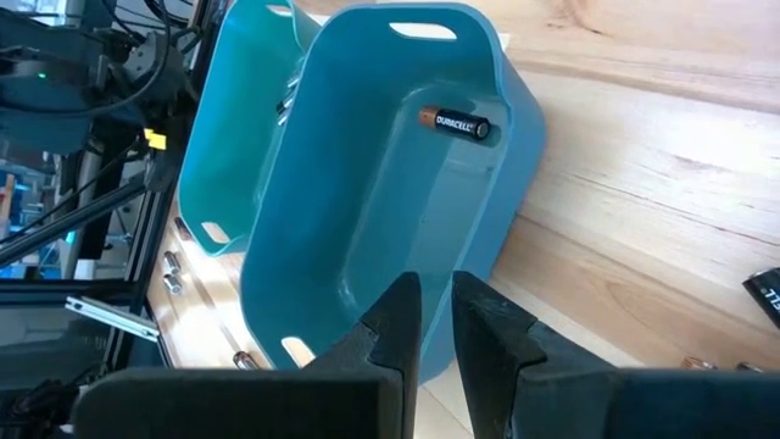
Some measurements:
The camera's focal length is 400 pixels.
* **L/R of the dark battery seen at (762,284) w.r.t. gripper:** Right.
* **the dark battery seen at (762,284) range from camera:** 13.9 cm.
